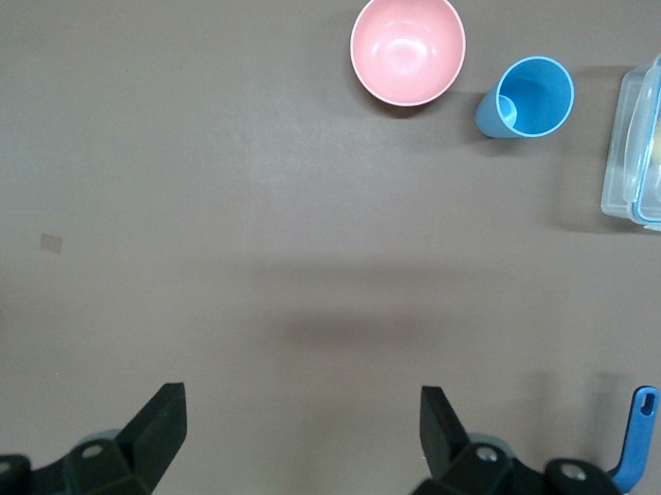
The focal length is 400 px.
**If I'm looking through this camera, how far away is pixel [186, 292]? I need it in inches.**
About 22.2 inches.

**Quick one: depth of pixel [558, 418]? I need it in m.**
Around 0.582 metres.

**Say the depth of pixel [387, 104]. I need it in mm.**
Close to 525 millimetres.

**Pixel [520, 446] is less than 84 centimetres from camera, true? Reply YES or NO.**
YES

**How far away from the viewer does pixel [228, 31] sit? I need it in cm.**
The camera is 51.5 centimetres from pixel [228, 31].

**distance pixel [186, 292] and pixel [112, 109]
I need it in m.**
They're about 0.266 metres apart.

